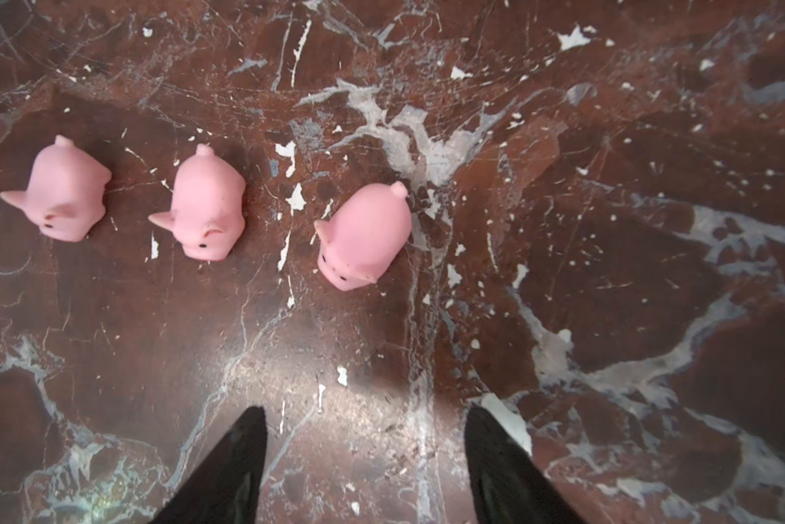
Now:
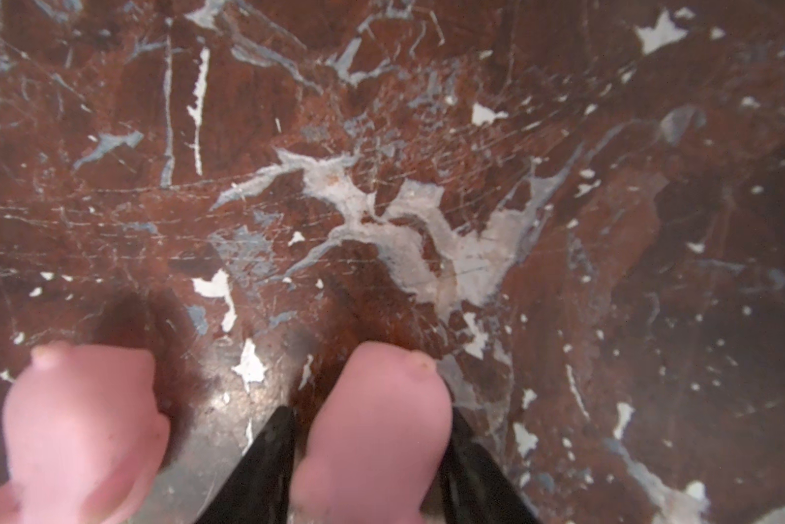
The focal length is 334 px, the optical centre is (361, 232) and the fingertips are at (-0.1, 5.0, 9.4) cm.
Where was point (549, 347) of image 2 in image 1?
[478, 219]
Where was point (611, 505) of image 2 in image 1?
[504, 332]
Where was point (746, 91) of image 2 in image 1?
[625, 79]
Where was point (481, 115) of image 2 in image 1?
[456, 73]
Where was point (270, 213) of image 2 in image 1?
[326, 113]
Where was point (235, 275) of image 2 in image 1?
[299, 145]
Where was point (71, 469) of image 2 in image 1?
[202, 205]
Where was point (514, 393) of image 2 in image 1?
[451, 245]
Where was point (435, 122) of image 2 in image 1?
[429, 74]
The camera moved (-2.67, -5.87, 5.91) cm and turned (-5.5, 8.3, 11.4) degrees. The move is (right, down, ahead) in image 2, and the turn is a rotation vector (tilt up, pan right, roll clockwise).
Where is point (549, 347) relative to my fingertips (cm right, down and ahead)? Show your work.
In image 1: (478, 219)
Lens distortion: small
Corrected for the turn = (478, 219) rotated by (5.5, -8.3, -11.4) degrees = (419, 170)
Disparity in y = 170 - 347 = -177 px
Pixels from centre = 170 - 232 = -62 px
Depth = (focal length · move down - pixels from centre · move ahead) / disparity = (334 · (-5.87) - (-62) · 5.91) / (-177) = (-1960.58 - (-366.42)) / (-177) = -1594.16 / (-177) = 9.0 cm
Right of the camera ≈ 5.1 cm
Down from the camera ≈ 2.9 cm
Offset = (right, down, depth) - fingertips = (5.1, 2.9, 9.0) - (-0.1, 5.0, 9.4) = (5.2, -2.1, -0.4) cm
Between the fingers? no
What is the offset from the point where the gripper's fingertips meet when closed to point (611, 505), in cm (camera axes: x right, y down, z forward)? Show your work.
In image 1: (504, 332)
Lens distortion: small
Corrected for the turn = (504, 332) rotated by (5.5, -8.3, -11.4) degrees = (460, 271)
Disparity in y = 271 - 505 = -234 px
Pixels from centre = 271 - 232 = 39 px
Depth = (focal length · move down - pixels from centre · move ahead) / disparity = (334 · (-5.87) - 39 · 5.91) / (-234) = (-1960.58 - 230.49) / (-234) = -2191.07 / (-234) = 9.4 cm
Right of the camera ≈ 7.1 cm
Down from the camera ≈ 7.2 cm
Offset = (right, down, depth) - fingertips = (7.1, 7.2, 9.4) - (-0.1, 5.0, 9.4) = (7.2, 2.2, 0.0) cm
Between the fingers? no
